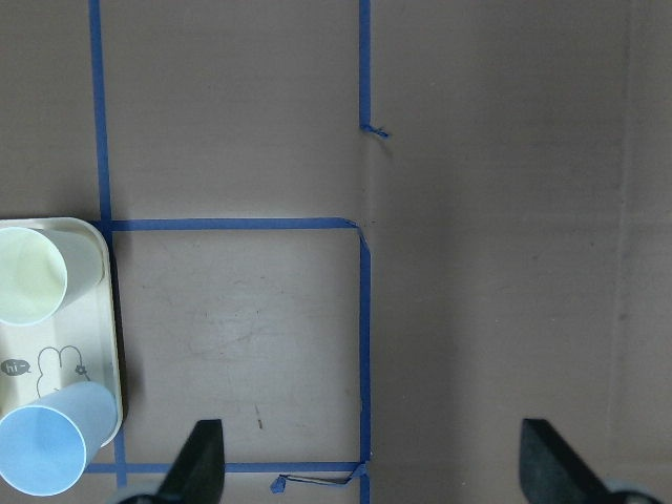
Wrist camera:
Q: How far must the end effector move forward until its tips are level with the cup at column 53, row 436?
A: about 27.2 centimeters
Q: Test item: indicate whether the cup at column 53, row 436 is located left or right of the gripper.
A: left
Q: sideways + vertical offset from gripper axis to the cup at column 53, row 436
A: 27.9 centimeters left; 14.3 centimeters down
